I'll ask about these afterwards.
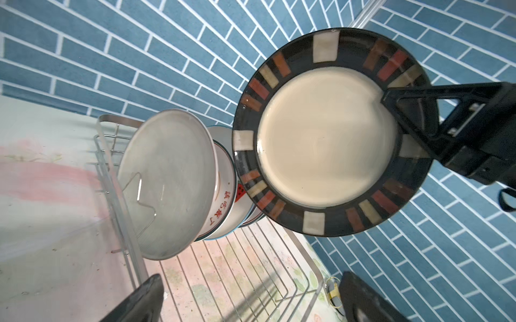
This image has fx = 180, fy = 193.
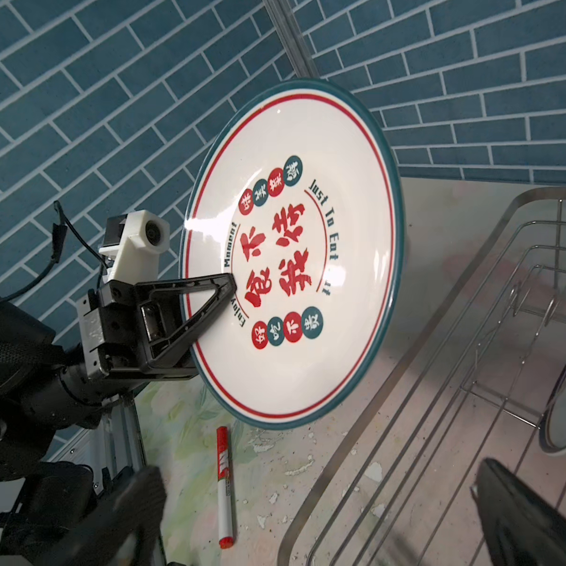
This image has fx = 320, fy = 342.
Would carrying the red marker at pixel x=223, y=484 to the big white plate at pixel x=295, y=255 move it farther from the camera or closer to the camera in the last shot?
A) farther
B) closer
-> B
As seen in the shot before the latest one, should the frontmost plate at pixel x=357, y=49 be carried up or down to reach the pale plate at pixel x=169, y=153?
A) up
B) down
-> B
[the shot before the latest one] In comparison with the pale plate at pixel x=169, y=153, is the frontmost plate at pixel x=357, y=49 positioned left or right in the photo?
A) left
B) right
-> B
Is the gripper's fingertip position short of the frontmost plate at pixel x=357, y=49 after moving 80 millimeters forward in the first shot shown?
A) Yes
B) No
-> A
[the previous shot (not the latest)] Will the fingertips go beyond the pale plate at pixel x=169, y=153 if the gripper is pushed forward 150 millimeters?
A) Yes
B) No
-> B
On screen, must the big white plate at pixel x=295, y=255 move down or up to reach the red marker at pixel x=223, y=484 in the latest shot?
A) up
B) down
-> B
